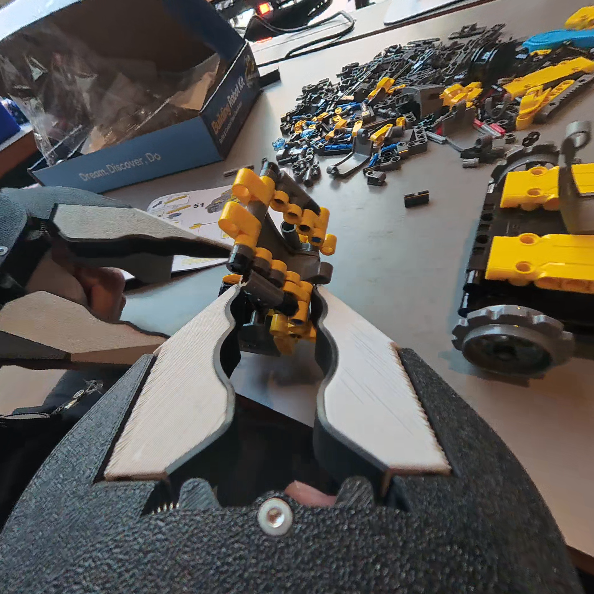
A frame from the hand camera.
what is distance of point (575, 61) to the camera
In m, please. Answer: roughly 0.277 meters
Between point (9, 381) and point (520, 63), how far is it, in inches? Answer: roughly 21.0 inches
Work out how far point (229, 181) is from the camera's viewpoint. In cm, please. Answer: roughly 36.2 centimeters
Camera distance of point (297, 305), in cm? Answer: roughly 11.9 centimeters
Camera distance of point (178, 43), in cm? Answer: roughly 39.6 centimeters
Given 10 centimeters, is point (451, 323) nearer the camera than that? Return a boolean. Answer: false
